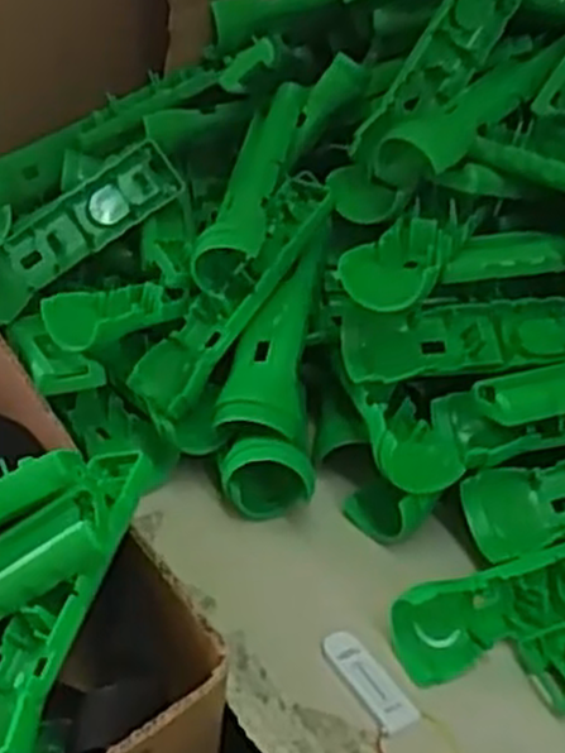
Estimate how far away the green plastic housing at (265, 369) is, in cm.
58.7
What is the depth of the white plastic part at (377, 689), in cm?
50.2
